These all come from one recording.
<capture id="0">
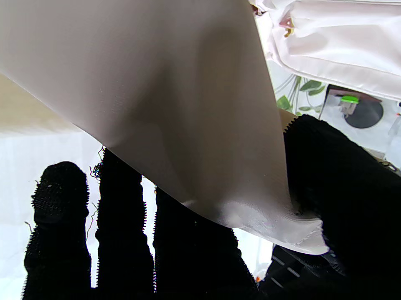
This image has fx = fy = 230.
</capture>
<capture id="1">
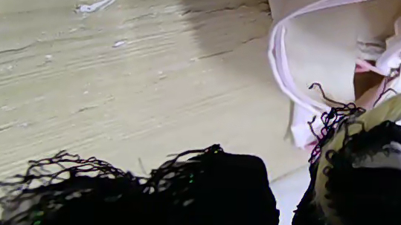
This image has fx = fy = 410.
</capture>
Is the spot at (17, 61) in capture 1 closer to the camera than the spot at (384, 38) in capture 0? Yes.
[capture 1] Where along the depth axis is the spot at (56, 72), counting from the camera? 7.6 in.
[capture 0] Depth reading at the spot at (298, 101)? 39.7 in.
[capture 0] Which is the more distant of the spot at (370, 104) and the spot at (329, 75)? The spot at (370, 104).
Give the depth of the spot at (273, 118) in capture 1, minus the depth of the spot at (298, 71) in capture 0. -6.5 in.
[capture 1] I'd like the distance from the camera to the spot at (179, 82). 9.3 in.
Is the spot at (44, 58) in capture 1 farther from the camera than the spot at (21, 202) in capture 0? No.
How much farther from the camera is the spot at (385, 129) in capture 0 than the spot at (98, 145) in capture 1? 91.1 in.
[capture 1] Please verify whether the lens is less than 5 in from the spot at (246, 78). No.
